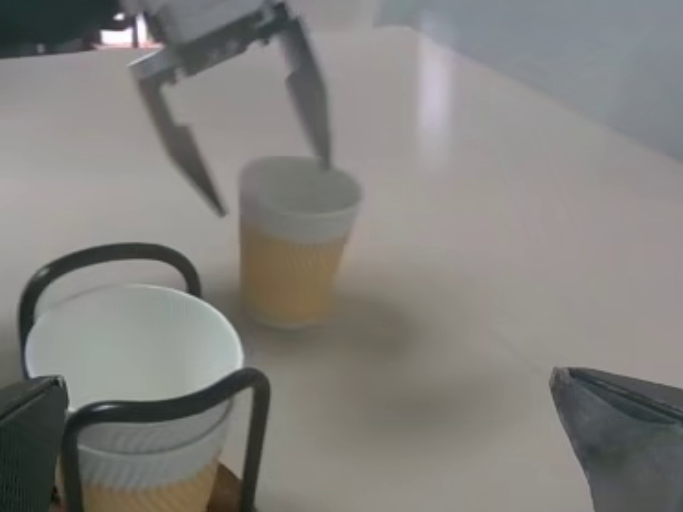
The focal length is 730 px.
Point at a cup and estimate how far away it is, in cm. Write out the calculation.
Location: (278, 259)
Edges: (241, 243), (346, 243)
Size in the image = 346 - 241 = 105 px
Physical size ≈ 5.8 cm
Depth = focal length * physical size / size in the image = 730 * 5.8 / 105 = 40.3 cm
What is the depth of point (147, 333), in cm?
26.9
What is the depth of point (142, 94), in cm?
32.8
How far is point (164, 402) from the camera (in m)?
0.214
